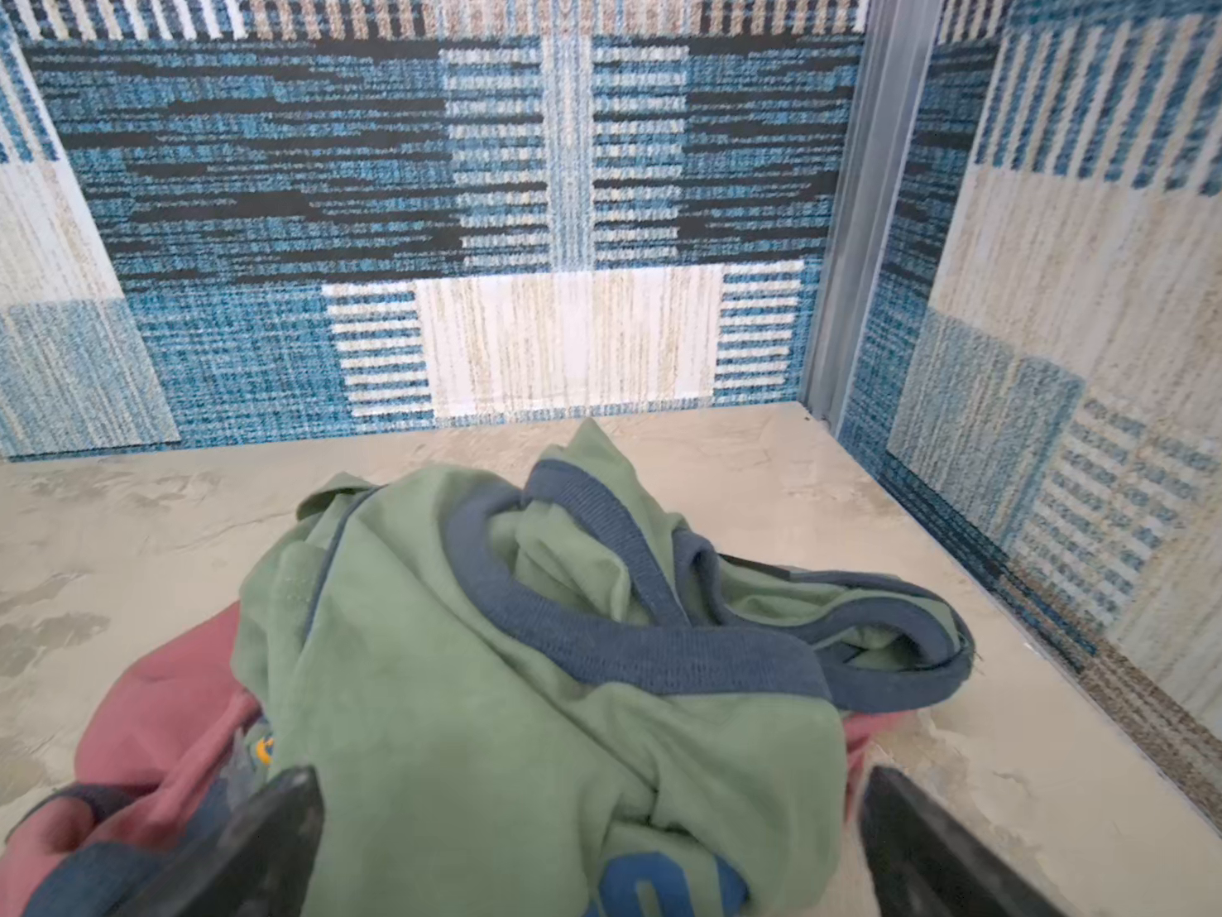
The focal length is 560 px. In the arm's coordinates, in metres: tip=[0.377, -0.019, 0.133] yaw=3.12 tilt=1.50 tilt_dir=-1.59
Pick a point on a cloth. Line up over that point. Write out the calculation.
Cloth: pixel (558, 694)
Going straight down, the gripper lands at: (588, 914)
Offset right in the picture ≈ -0.007 m
Offset up in the picture ≈ 0.038 m
Picture right, in the arm's axes = (cos(yaw), sin(yaw)) = (cos(3.12), sin(3.12)) = (-1.000, 0.022)
Picture up, in the arm's axes = (-sin(yaw), cos(yaw)) = (-0.022, -1.000)
Move = offset right × picture right + offset up × picture up = -0.007 × (-1.000, 0.022) + 0.038 × (-0.022, -1.000) = (0.006, -0.038) m
New position = tip + move = (0.377, -0.019) + (0.006, -0.038) = (0.383, -0.057) m
Distance to move = √(0.006² + (-0.038)²) = 0.038 m
Lined up to begin with (within 0.02 m)? 0.038 ≥ 0.02, so no
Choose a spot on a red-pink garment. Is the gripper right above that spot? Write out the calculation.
Red-pink garment: pixel (160, 732)
Going straight down, the gripper lands at: (588, 914)
Offset right in the picture ≈ -0.152 m
Offset up in the picture ≈ 0.073 m
Picture right, in the arm's axes = (cos(yaw), sin(yaw)) = (cos(3.12), sin(3.12)) = (-1.000, 0.022)
Picture up, in the arm's axes = (-sin(yaw), cos(yaw)) = (-0.022, -1.000)
Move = offset right × picture right + offset up × picture up = -0.152 × (-1.000, 0.022) + 0.073 × (-0.022, -1.000) = (0.150, -0.076) m
New position = tip + move = (0.377, -0.019) + (0.150, -0.076) = (0.527, -0.095) m
Distance to move = √(0.150² + (-0.076)²) = 0.168 m
Lined up (within 0.02 m)? 0.168 ≥ 0.02, so no
